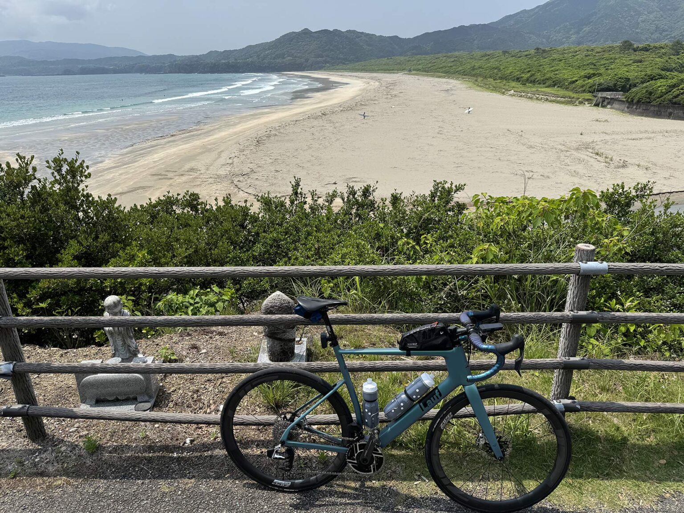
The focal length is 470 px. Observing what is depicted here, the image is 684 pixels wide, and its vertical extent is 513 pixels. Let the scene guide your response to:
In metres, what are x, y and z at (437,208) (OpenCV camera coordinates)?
(1.53, -0.77, 7.50)

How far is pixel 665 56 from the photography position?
68750 mm

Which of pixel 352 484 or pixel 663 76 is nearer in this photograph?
pixel 352 484

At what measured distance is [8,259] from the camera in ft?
17.3

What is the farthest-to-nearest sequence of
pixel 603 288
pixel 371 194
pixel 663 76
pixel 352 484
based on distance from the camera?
1. pixel 663 76
2. pixel 371 194
3. pixel 603 288
4. pixel 352 484

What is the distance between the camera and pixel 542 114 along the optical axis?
109 ft

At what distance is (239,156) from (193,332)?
59.1ft

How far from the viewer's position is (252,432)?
348 cm

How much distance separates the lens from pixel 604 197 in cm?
689

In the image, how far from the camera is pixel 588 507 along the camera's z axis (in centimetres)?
284

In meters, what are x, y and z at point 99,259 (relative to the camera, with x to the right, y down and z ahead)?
(-3.04, 0.04, 5.85)

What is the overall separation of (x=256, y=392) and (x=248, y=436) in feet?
1.14

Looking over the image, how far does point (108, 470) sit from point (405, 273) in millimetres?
2415

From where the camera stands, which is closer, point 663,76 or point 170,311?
point 170,311

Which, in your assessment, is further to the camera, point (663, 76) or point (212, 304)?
point (663, 76)

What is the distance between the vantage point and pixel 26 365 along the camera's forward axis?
10.5 feet

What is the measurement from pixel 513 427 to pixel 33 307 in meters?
4.80

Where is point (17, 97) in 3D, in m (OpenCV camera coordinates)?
(-45.71, -22.40, 65.69)

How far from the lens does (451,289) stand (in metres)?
5.09

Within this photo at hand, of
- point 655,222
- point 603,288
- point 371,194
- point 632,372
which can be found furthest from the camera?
point 371,194

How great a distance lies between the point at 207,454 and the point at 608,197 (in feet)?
21.5

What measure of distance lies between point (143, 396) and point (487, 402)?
2604 mm

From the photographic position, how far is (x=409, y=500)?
290 cm
